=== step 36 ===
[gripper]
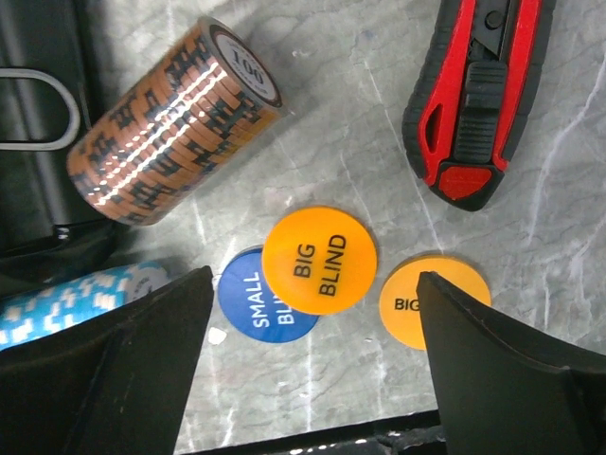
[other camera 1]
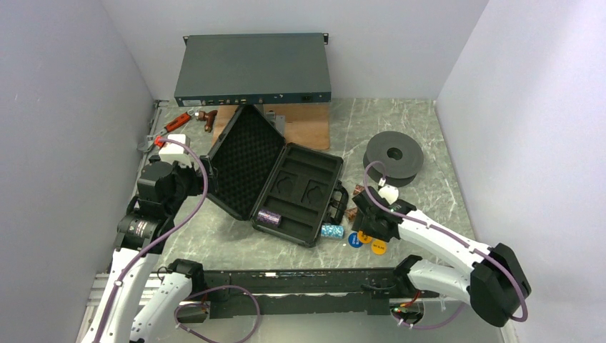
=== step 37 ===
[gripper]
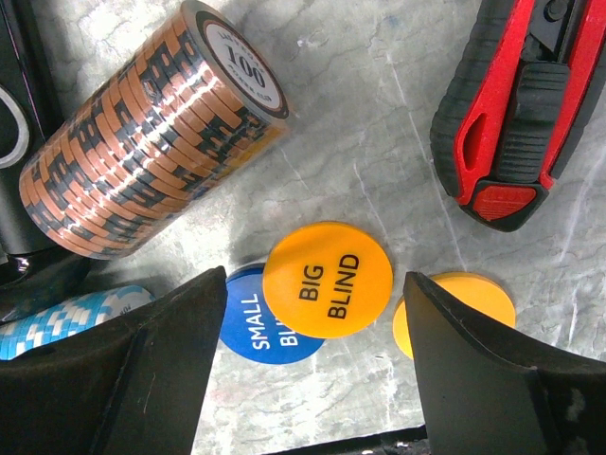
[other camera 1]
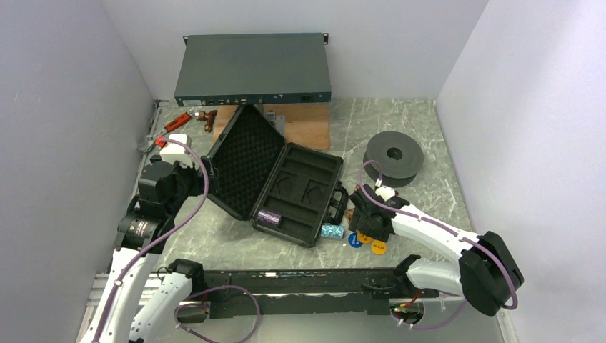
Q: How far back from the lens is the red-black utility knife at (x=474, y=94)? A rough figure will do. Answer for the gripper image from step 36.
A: about 13 cm
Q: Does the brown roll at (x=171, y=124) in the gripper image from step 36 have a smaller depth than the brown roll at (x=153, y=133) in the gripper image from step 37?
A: nope
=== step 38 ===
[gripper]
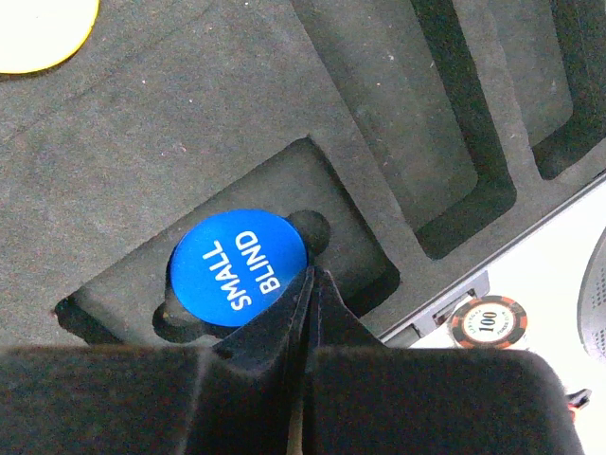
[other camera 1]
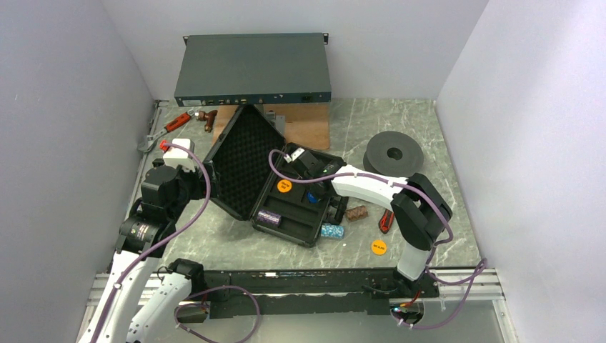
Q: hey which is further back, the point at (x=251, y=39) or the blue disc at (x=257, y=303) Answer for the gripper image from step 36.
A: the blue disc at (x=257, y=303)
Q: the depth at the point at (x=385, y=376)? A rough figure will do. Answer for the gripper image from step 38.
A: about 3 cm
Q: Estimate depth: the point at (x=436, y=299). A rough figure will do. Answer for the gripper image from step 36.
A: about 12 cm
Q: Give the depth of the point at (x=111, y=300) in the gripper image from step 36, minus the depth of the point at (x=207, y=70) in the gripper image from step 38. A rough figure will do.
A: 6 cm
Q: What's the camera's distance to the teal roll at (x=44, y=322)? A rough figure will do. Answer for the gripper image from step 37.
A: about 15 cm
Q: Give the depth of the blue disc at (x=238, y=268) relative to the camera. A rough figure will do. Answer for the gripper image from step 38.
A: about 13 cm
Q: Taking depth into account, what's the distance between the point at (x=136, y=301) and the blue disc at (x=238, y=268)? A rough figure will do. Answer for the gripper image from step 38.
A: about 4 cm
